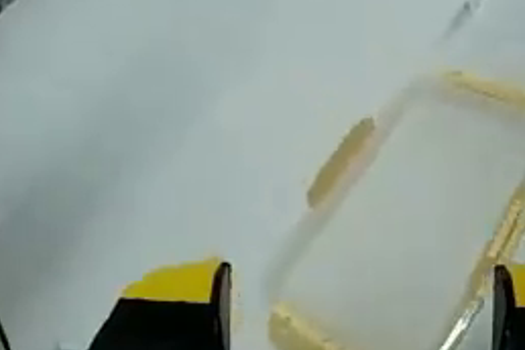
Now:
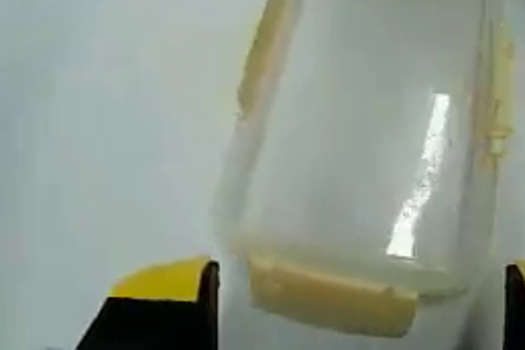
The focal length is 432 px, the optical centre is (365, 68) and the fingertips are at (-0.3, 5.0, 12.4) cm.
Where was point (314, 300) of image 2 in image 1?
out of view
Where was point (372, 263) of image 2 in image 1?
[354, 340]
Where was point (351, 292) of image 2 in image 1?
out of view
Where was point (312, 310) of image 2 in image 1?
out of view
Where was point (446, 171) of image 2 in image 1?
[445, 297]
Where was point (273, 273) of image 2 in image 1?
[285, 322]
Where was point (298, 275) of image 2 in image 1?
[300, 329]
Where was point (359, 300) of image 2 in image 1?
out of view
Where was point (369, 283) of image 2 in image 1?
out of view
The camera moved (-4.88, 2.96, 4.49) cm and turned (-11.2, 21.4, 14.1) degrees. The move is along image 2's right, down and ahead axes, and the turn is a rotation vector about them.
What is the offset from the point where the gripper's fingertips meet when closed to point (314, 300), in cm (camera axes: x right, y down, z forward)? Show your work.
In image 1: out of view, so can't triangulate
Depth by eye ≈ 14.2 cm
Right of the camera ≈ -1.9 cm
Down from the camera ≈ 8.5 cm
From the fingertips = (right, down, depth) - fingertips = (-1.9, 8.5, 14.2) - (-0.3, 5.0, 12.4) = (-1.6, 3.5, 1.8) cm
Is that point where the fingertips would close? no
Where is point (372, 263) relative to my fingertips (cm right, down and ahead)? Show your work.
In image 1: (354, 340)
Lens distortion: too large to triangulate
Depth by eye ≈ 15.6 cm
Right of the camera ≈ 0.3 cm
Down from the camera ≈ 7.6 cm
From the fingertips = (right, down, depth) - fingertips = (0.3, 7.6, 15.6) - (-0.3, 5.0, 12.4) = (0.6, 2.6, 3.2) cm
Is that point where the fingertips would close? no
